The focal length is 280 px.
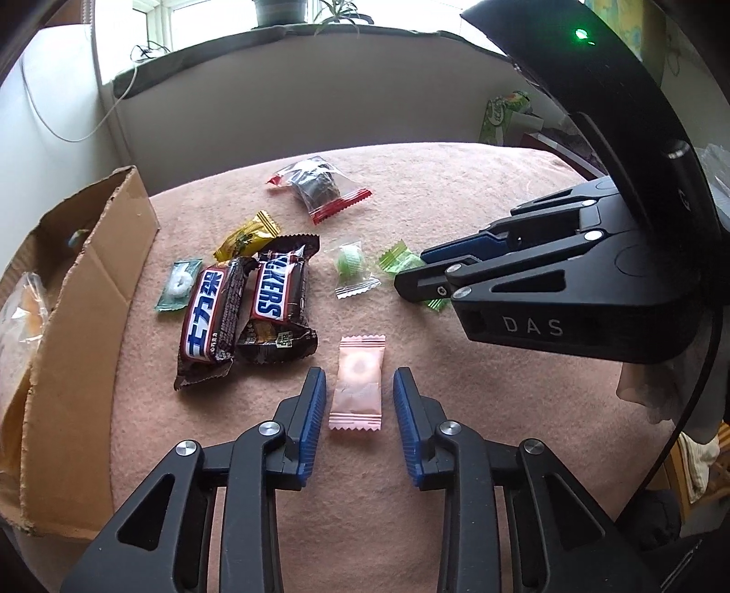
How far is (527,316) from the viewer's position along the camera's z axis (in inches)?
2.62

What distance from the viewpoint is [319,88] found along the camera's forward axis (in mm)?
529

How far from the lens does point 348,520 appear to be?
8.7cm

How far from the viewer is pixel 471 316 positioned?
87 millimetres

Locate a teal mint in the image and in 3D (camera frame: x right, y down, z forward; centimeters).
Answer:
(179, 285), at (-11.5, -1.1, 15.2)

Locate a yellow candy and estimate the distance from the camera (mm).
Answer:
(249, 235), 162 mm

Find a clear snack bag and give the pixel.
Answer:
(23, 315)

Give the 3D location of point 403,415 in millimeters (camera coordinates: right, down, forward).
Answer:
(16, 40, 94)

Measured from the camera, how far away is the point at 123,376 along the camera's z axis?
0.12 metres

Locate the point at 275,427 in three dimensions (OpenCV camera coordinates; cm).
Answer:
(-2.5, 3.7, 7.6)

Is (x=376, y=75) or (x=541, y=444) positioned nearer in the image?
(x=541, y=444)

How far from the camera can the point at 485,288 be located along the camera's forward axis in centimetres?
8.6

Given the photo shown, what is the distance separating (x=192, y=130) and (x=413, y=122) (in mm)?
602

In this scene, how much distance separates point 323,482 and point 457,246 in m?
0.14

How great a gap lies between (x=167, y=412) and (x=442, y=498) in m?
0.13

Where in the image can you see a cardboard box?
(78, 292)

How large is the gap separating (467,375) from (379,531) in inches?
3.34

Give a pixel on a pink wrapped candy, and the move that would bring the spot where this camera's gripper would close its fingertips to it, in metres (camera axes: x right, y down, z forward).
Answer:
[357,383], offset (-0.001, 0.001, -0.011)

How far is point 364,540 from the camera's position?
0.269ft

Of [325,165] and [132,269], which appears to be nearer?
[132,269]

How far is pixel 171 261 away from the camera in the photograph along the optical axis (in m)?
0.17

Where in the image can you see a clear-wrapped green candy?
[351, 269]

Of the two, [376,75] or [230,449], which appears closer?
[230,449]
